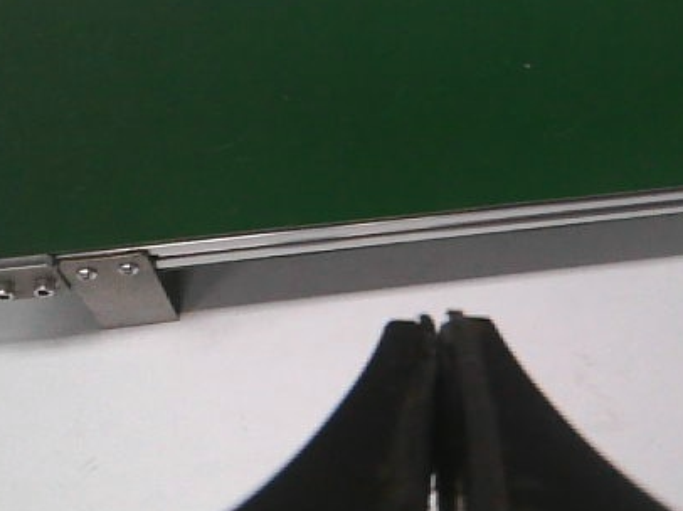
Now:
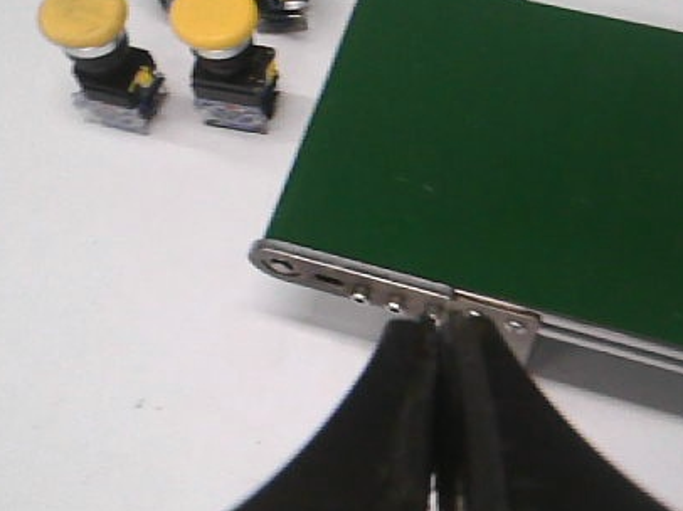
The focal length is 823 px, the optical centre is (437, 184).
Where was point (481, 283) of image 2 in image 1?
[82, 241]
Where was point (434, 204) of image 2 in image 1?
[19, 184]
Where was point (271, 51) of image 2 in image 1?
out of view
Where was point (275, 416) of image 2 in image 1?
out of view
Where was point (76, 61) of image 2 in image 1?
out of view
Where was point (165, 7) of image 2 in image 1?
out of view
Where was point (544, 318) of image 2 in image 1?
[157, 251]
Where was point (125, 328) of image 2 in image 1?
out of view
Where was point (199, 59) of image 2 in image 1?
out of view
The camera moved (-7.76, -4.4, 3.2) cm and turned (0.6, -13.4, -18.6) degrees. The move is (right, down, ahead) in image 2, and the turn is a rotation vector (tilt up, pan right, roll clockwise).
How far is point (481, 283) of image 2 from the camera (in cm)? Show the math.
Same point in image 1: (82, 241)
Lens distortion: small
With the camera's turn undone = (82, 241) rotated by (-0.6, 13.4, 18.6) degrees = (289, 167)
Parallax in x = 289 - 481 = -192 px
Pixels from centre = 289 - 437 = -148 px
Depth = (focal length × move right - pixels from centre × move ahead) / parallax = (823 × (-7.76) - (-148) × 3.2) / (-192) = (-6386.48 - (-473.6)) / (-192) = -5912.88 / (-192) = 30.8 cm
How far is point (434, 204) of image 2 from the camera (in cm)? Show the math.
Same point in image 1: (19, 184)
Lens distortion: small
With the camera's turn undone = (19, 184) rotated by (-0.6, 13.4, 18.6) degrees = (254, 99)
Parallax in x = 254 - 434 = -180 px
Pixels from centre = 254 - 437 = -183 px
Depth = (focal length × move right - pixels from centre × move ahead) / parallax = (823 × (-7.76) - (-183) × 3.2) / (-180) = (-6386.48 - (-585.6)) / (-180) = -5800.88 / (-180) = 32.2 cm
